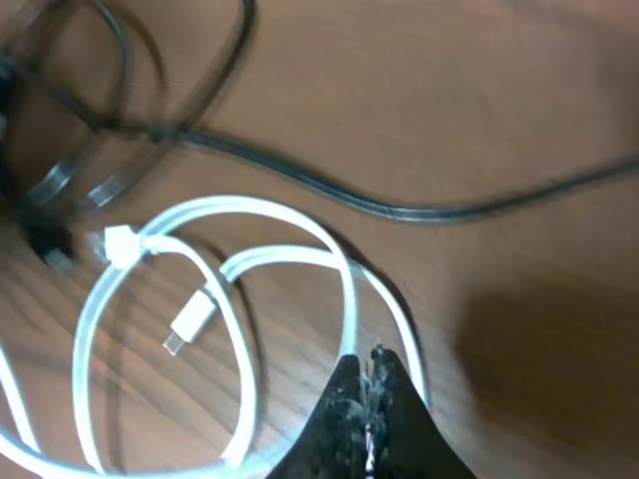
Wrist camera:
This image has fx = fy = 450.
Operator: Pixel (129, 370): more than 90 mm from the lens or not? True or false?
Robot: true
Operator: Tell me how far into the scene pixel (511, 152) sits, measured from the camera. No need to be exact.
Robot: approx. 142 mm
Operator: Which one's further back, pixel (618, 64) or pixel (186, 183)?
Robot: pixel (186, 183)
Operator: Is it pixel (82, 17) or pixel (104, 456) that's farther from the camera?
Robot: pixel (82, 17)
